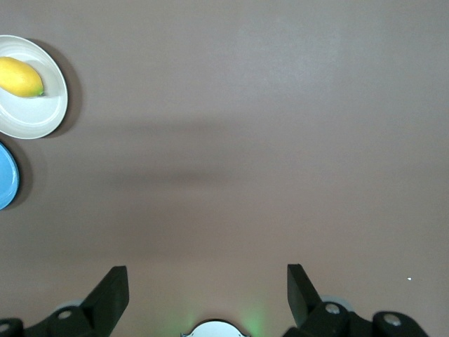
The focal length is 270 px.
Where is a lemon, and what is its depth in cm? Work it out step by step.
Pixel: (19, 78)
Edges: (21, 61), (21, 96)
Apparent size = 96 − 61 = 35 px
True size ≈ 6.5 cm
Distance = focal length × true size ÷ apparent size = 270 × 6.5 ÷ 35 = 50.1 cm
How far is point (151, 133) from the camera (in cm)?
57.6
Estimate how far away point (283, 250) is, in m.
0.646
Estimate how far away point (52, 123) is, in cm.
56.3
